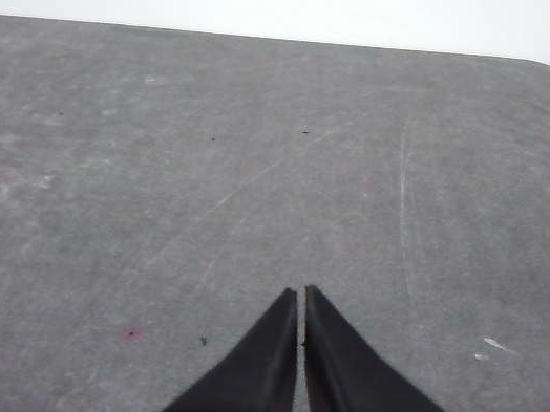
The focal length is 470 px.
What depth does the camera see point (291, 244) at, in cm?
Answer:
31.6 cm
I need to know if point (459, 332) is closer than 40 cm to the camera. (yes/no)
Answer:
yes
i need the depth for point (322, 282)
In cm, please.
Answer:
28.9 cm
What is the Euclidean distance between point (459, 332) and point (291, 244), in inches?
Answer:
4.5 in
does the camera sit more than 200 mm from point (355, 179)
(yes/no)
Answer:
yes
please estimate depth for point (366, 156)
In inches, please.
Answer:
16.5 in
